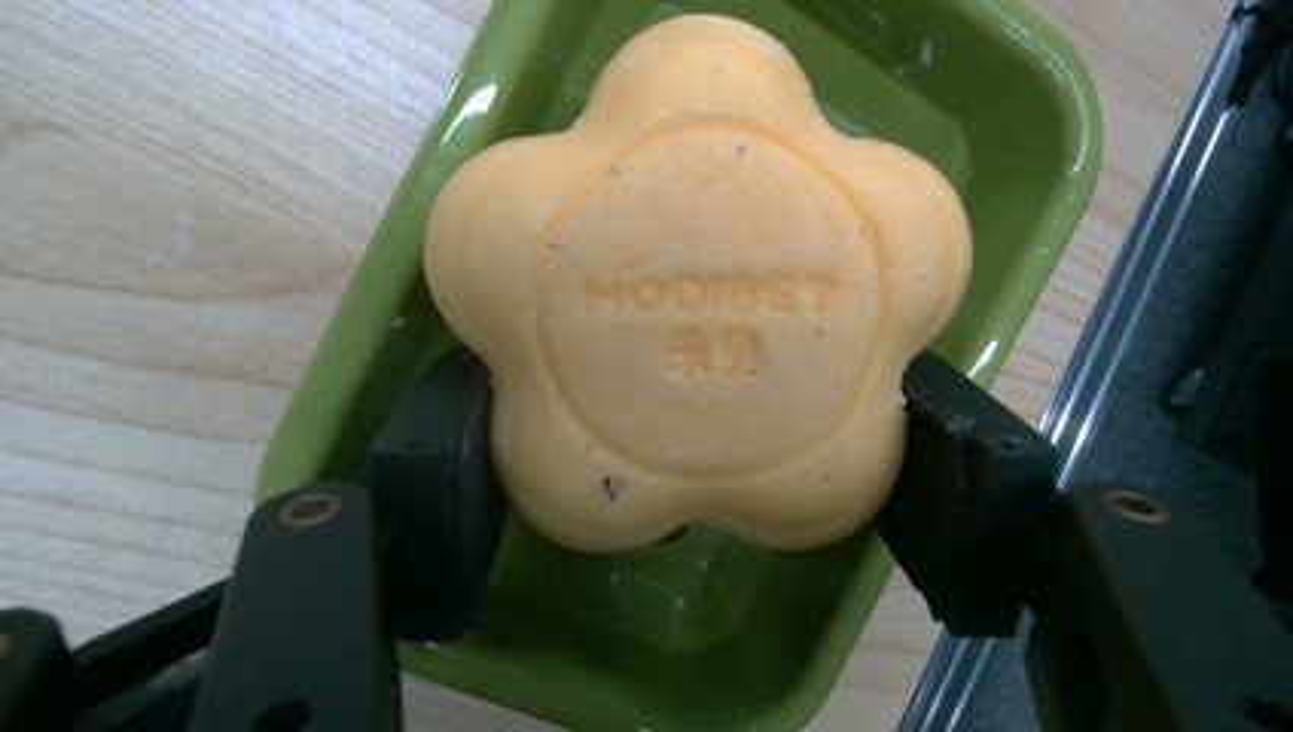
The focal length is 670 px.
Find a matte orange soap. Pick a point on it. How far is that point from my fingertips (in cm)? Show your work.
Where the fingertips would meet: at (697, 404), depth ≈ 11.2 cm
Matte orange soap: at (696, 254), depth ≈ 6.8 cm
Ahead = object depth − fingertip depth = 6.8 − 11.2 = -4.4 cm
Right of the fingertips ≈ -0.4 cm
Down from the fingertips ≈ -1.8 cm
Total distance = √(ahead² + right² + down²) = √((-4.4)² + (-0.4)² + (-1.8)²) = 4.8 cm
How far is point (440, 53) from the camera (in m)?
0.116
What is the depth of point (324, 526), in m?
0.066
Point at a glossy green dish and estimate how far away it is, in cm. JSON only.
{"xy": [687, 632], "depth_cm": 12.5}
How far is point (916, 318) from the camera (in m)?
0.075
